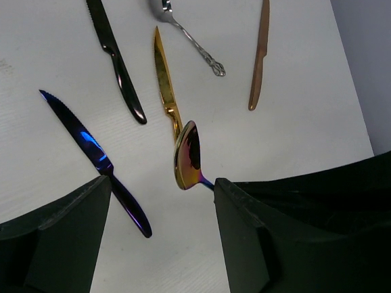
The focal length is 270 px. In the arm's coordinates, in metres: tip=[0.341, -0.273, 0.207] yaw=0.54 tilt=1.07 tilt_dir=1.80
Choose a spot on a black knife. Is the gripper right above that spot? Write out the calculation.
Black knife: at (114, 53)
Going straight down, the gripper lands at: (91, 181)
Offset right in the image ≈ 0.020 m
Offset up in the image ≈ 0.154 m
Image right, in the arm's axes = (cos(yaw), sin(yaw)) = (cos(0.54), sin(0.54)) = (0.858, 0.514)
Image up, in the arm's axes = (-sin(yaw), cos(yaw)) = (-0.514, 0.858)
Move = offset right × image right + offset up × image up = 0.020 × (0.858, 0.514) + 0.154 × (-0.514, 0.858) = (-0.062, 0.142) m
Goal = tip + move = (0.341, -0.273) + (-0.062, 0.142) = (0.279, -0.131) m
Distance to move = √((-0.062)² + 0.142²) = 0.155 m
Lined up (within 0.02 m)? 0.155 ≥ 0.02, so no
